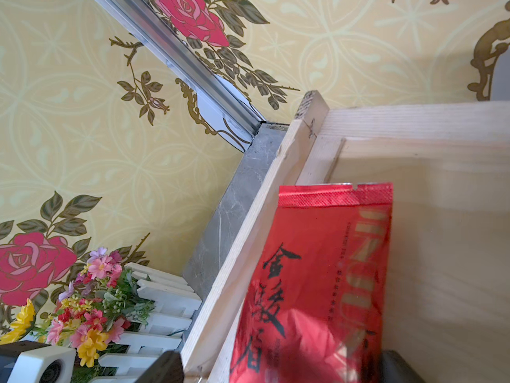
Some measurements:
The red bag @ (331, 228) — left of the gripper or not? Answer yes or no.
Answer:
No.
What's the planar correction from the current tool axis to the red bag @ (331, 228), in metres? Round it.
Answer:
The gripper should go 0.02 metres right and 0.04 metres up.
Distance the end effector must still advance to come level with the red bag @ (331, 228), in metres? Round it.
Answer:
The red bag @ (331, 228) is 0.03 metres ahead.
